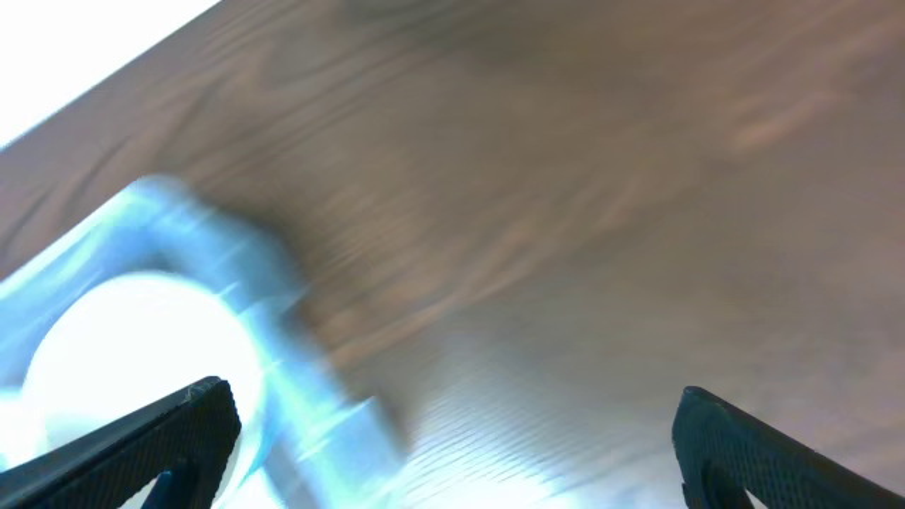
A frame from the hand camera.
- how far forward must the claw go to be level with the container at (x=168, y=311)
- 0.203 m
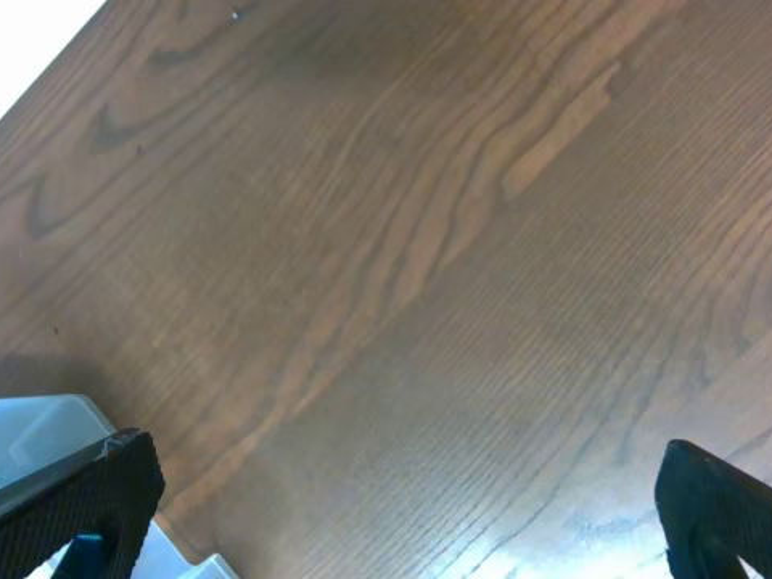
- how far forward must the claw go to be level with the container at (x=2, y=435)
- 0.187 m
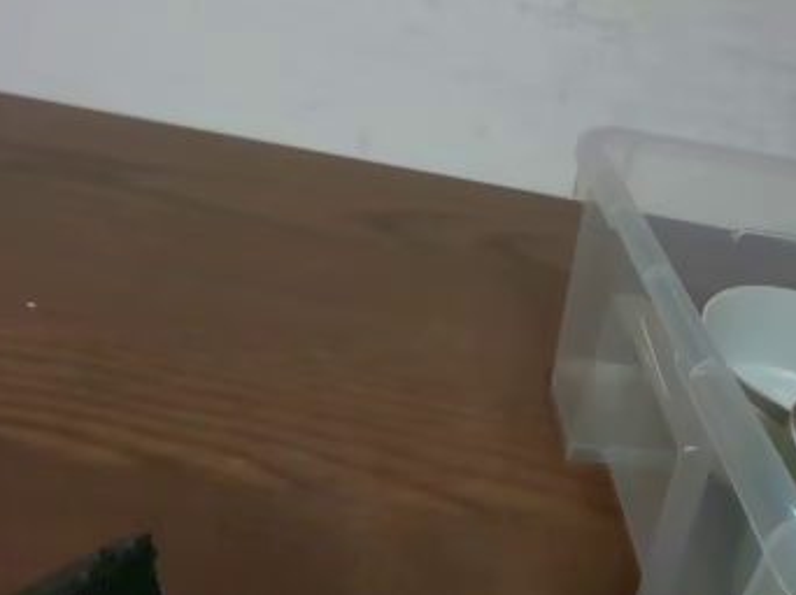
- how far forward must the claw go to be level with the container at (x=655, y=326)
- 0.144 m
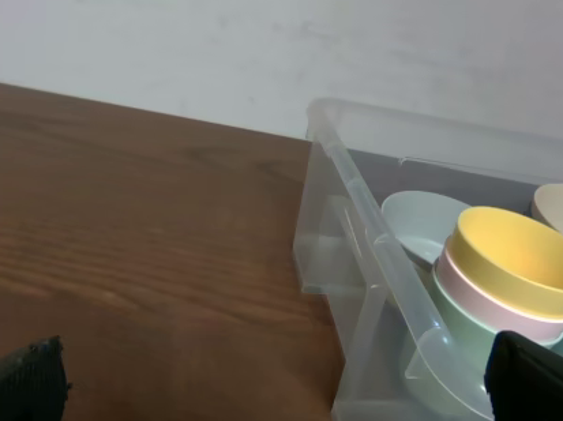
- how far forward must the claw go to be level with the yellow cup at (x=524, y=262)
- 0.135 m
